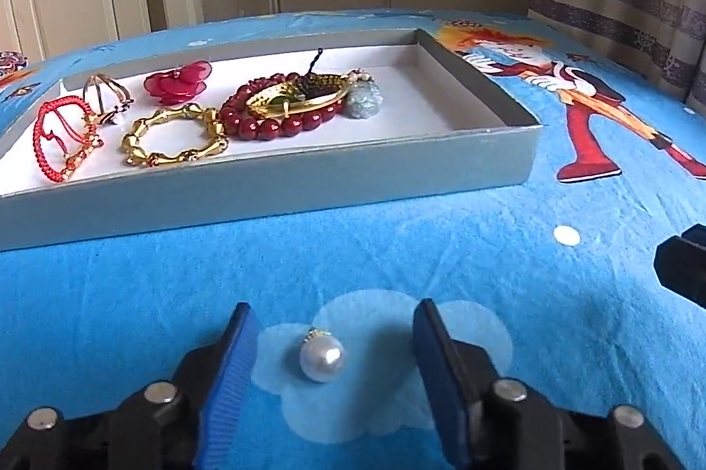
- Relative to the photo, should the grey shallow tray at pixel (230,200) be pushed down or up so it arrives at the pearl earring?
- Down
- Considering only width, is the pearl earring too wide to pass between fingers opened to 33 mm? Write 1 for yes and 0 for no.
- 0
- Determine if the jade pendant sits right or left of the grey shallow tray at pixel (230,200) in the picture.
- Right
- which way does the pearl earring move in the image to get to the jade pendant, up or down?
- Up
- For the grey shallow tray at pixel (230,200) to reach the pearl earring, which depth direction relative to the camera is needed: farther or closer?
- Closer
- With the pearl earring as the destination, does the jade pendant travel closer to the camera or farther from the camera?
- Closer
